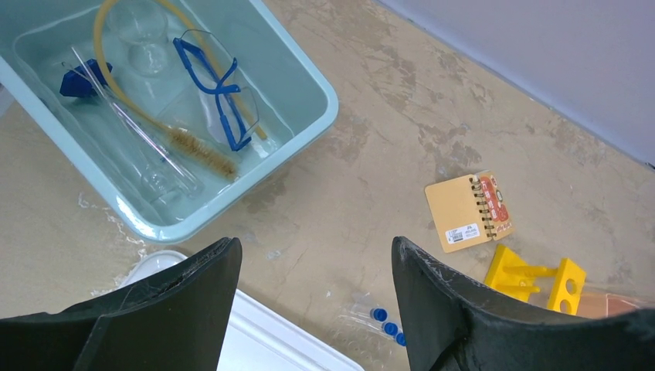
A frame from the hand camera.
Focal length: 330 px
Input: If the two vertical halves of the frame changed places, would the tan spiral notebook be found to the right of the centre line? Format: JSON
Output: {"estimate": "no"}
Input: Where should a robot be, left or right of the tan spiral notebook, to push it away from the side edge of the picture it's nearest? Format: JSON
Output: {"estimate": "right"}
